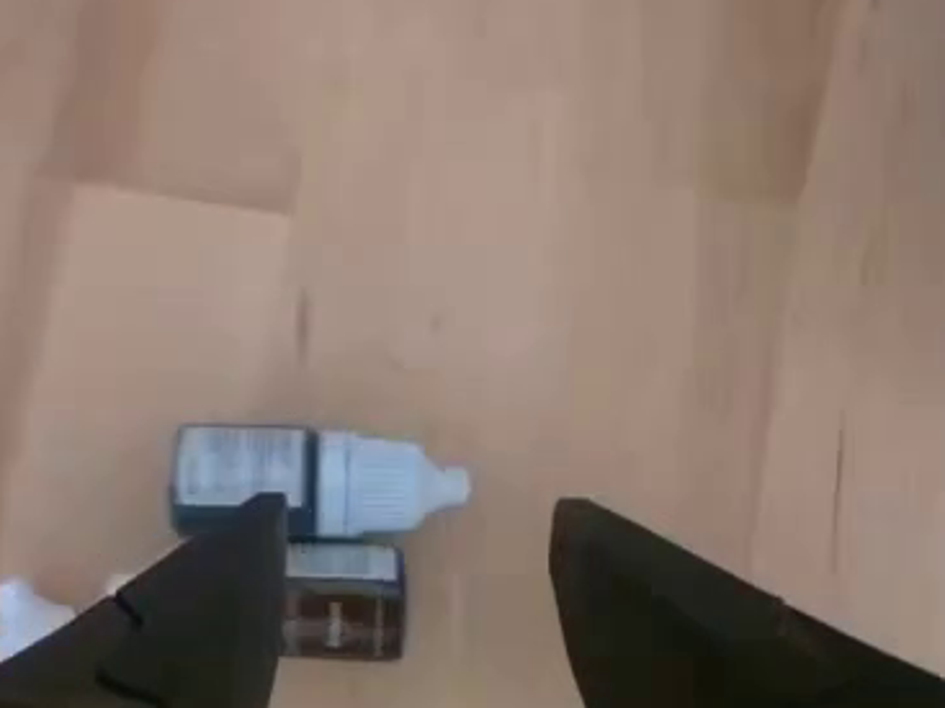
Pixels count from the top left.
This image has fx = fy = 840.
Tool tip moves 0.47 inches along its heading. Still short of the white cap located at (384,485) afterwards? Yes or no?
yes
